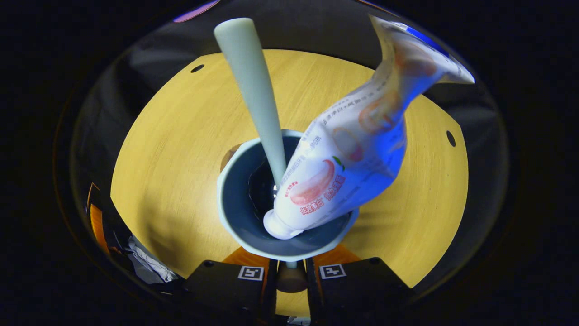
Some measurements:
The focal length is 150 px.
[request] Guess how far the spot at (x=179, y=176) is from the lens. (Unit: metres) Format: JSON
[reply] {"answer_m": 0.191}
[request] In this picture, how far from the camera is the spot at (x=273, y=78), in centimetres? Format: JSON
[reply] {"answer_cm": 24.5}
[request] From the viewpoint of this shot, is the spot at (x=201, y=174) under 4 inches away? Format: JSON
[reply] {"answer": false}
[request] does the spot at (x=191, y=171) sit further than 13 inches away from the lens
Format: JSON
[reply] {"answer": false}
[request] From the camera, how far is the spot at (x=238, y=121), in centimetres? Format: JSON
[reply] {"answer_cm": 21.4}
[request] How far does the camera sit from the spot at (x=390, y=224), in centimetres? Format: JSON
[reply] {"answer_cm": 16.6}
